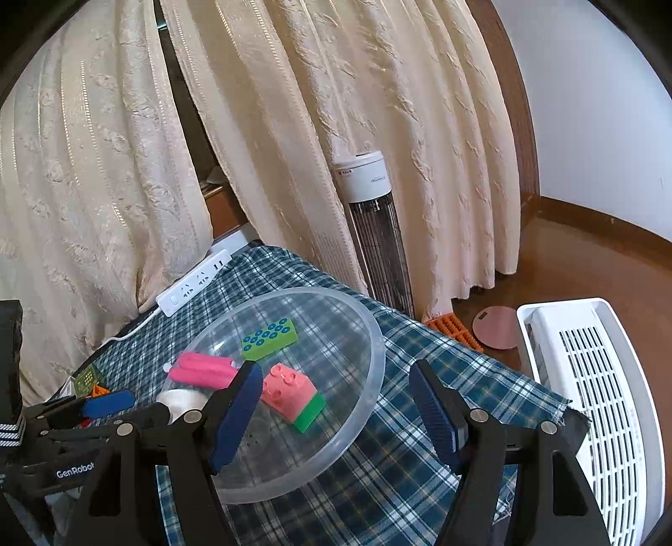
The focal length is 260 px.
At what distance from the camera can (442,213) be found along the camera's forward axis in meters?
0.823

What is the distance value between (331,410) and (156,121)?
20.82 inches

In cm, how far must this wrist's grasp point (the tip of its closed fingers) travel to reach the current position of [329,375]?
9.3

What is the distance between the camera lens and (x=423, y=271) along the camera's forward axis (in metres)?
0.888

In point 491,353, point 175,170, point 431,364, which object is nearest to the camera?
point 431,364

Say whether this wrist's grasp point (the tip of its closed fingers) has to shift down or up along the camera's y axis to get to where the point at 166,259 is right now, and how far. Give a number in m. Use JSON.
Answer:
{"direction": "up", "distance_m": 0.102}

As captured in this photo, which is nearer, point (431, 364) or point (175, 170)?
point (431, 364)

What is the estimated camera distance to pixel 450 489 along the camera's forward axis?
107mm

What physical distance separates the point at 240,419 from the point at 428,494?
0.115 metres

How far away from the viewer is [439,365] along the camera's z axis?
18.3 centimetres

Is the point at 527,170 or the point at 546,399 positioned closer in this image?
the point at 546,399

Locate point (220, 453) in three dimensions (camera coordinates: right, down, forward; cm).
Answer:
(-3.7, 4.9, 6.3)

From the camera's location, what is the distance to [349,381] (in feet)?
0.668

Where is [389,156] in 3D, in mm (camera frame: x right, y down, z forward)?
(157, -420, 690)

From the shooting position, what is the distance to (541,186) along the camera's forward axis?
1580mm

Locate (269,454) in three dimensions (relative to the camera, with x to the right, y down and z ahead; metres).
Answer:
(-0.052, 0.122, 0.167)

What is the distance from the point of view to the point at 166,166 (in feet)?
1.133

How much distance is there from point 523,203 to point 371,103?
164.9 centimetres

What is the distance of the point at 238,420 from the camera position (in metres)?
0.082

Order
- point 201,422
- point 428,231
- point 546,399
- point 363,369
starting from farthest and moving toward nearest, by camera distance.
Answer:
1. point 428,231
2. point 363,369
3. point 546,399
4. point 201,422

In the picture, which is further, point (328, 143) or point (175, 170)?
point (328, 143)

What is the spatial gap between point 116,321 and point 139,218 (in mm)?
250

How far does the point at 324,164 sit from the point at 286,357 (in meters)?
0.384

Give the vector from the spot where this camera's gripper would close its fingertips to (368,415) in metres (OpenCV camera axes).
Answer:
(0.017, 0.034, 0.012)

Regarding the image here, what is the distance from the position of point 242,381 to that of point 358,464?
10.5 centimetres

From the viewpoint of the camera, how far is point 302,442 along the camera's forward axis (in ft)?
0.556

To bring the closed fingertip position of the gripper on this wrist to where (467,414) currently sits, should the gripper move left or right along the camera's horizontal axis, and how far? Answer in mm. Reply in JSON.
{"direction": "right", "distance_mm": 42}
